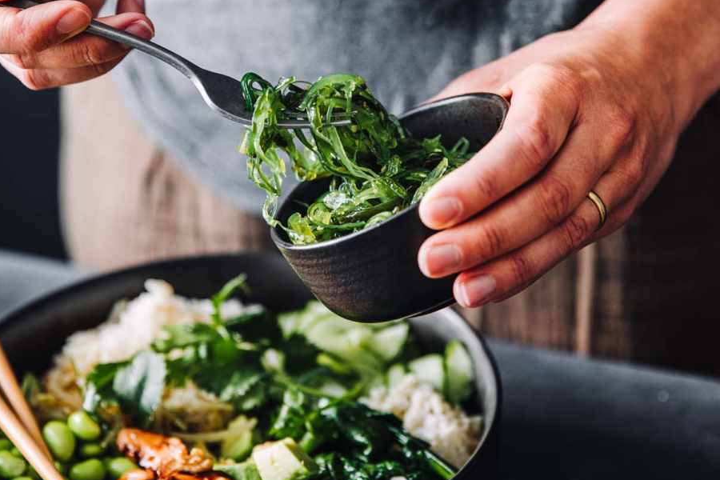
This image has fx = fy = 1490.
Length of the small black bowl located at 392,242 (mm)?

around 107 millimeters

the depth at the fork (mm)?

around 641 millimeters

